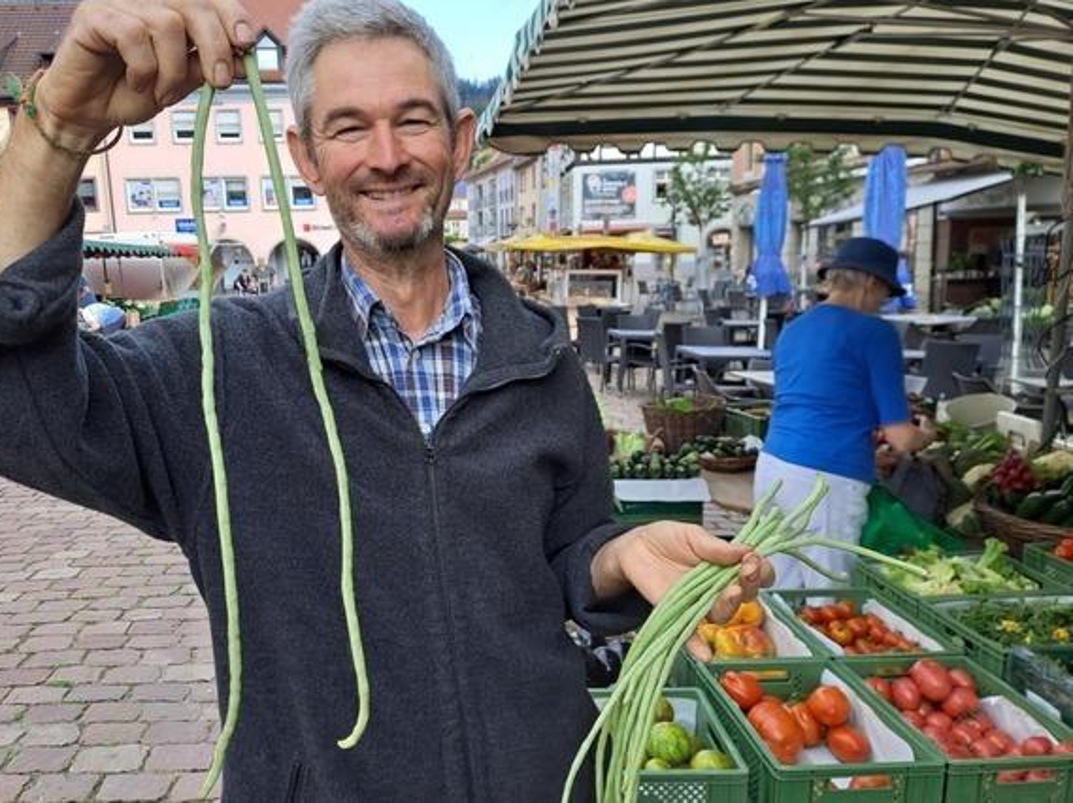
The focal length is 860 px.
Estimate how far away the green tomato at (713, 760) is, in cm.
261.9
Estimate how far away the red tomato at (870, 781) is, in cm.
242.8
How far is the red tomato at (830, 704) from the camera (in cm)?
286.1
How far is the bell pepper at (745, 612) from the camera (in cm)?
365.0
